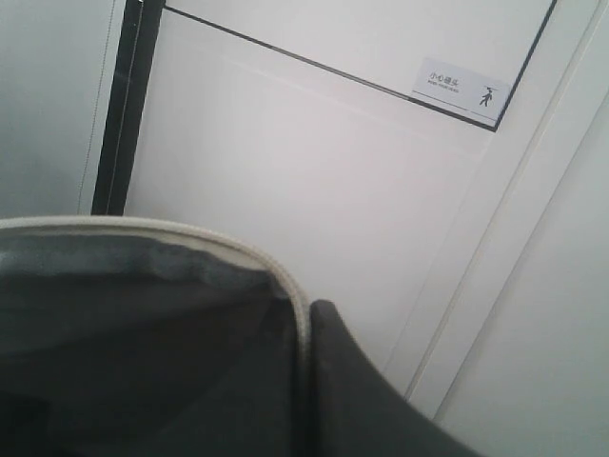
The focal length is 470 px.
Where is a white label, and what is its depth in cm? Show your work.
Location: (455, 89)
Edges: (417, 75), (502, 106)
Size in the image = √((502 - 417)² + (106 - 75)²) = 90 px
True size ≈ 13.5 cm
Depth = focal length × true size / size in the image = 470 × 13.5 / 90 = 70.5 cm
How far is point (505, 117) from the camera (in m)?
0.711
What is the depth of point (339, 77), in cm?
78.2
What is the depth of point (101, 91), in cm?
88.9
